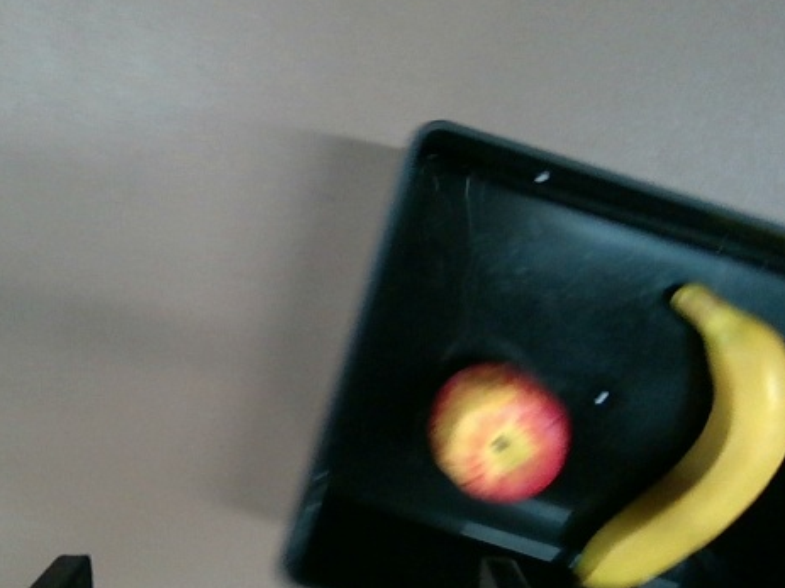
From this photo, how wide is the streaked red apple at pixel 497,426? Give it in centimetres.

7.6 centimetres

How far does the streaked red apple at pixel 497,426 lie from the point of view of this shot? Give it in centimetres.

34.3 centimetres

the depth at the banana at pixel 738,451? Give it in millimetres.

361 millimetres

